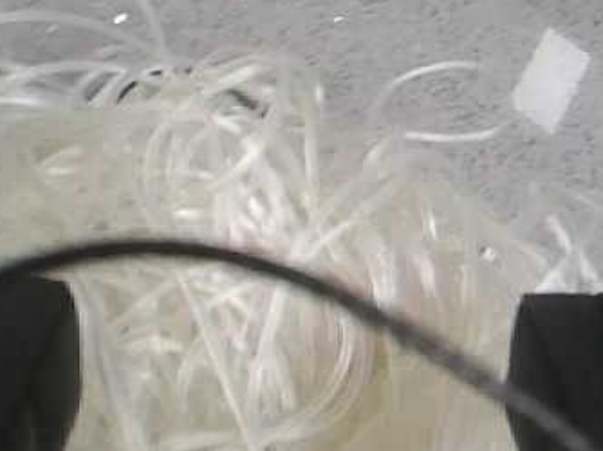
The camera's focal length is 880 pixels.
Work out how far the surface at (x=529, y=197) is from the camera's viewpoint.
12.3 inches or so.

In this picture, how far from the camera is the surface at (x=195, y=266)?
Around 9.1 inches.

At what distance from the camera does the surface at (x=186, y=248) appear?
9.1 inches from the camera.

How far into the scene is the surface at (x=454, y=62), counting from the camera?
12.7 inches or so.

Please compare the surface at (x=109, y=253) and the surface at (x=506, y=139) and say which is nearer to the camera.
It's the surface at (x=109, y=253).

Guess how far the surface at (x=51, y=322) is from the lens.
The camera is 3.9 inches from the surface at (x=51, y=322).

Compute the norm of the vector from the surface at (x=529, y=197) to the surface at (x=51, y=322).
I get 9.4 inches.

Find the distance between the surface at (x=454, y=62) and the surface at (x=186, y=248).
Approximately 5.6 inches.

